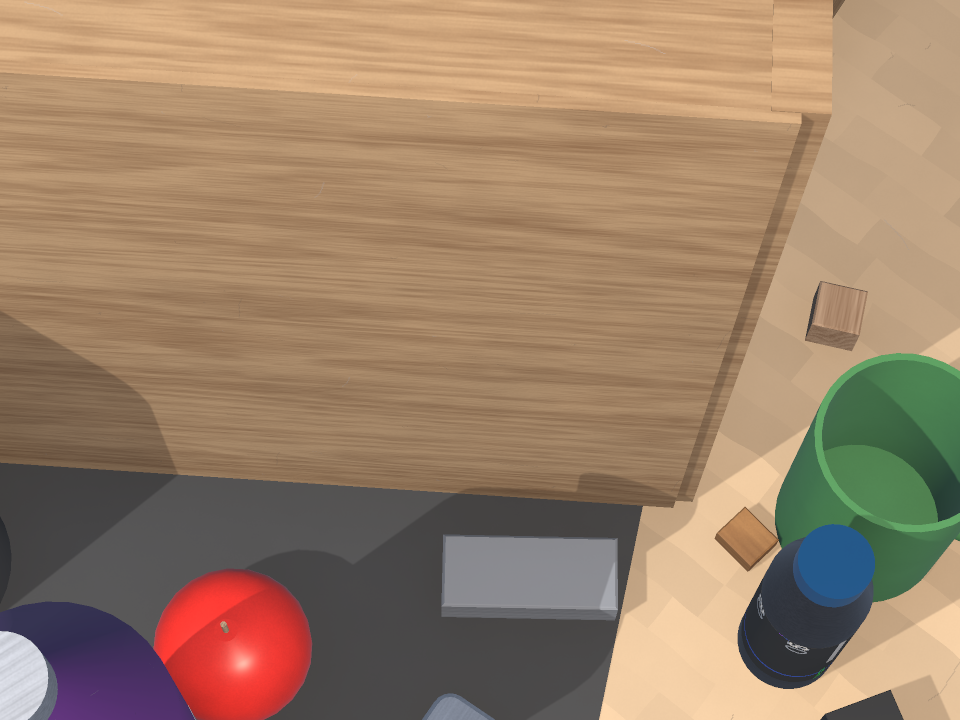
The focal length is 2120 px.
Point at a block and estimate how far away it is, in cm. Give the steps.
Position in the image: (746, 539)
Edges: (729, 521), (763, 555)
Apparent size = sqrt((763 - 729)**2 + (555 - 521)**2) = 48 px
Physical size ~ 2.1 cm
Distance = focal length * physical size / apparent size = 2120 * 2.1 / 48 = 92.8 cm
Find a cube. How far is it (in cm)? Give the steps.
Position in the image: (836, 316)
Edges: (830, 345), (843, 286)
Apparent size = sqrt((843 - 830)**2 + (345 - 286)**2) = 60 px
Physical size ~ 2.8 cm
Distance = focal length * physical size / apparent size = 2120 * 2.8 / 60 = 98.9 cm
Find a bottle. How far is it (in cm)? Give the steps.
Position in the image: (807, 607)
Edges: (762, 580), (855, 631)
Apparent size = sqrt((855 - 762)**2 + (631 - 580)**2) = 106 px
Physical size ~ 4.2 cm
Distance = focal length * physical size / apparent size = 2120 * 4.2 / 106 = 84.0 cm
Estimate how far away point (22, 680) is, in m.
0.621
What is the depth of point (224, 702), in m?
0.882
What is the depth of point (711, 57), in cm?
61.8
